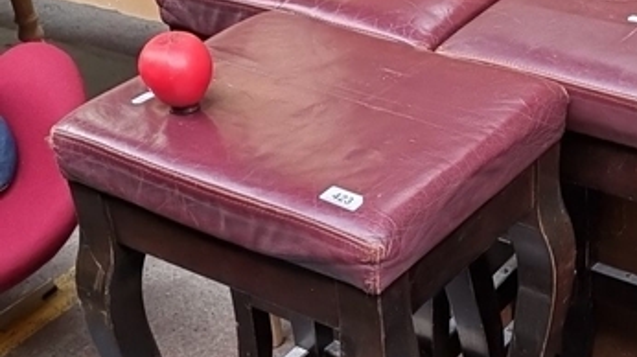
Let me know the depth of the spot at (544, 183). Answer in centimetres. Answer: Around 195.0 centimetres
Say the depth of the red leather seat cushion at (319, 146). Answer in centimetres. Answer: Around 176.7 centimetres
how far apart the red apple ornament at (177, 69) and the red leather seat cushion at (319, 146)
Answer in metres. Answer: Around 0.169 metres
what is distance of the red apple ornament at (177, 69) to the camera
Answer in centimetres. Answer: Around 177.6 centimetres
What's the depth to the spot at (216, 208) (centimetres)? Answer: Around 174.2 centimetres
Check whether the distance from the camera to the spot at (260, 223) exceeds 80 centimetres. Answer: Yes
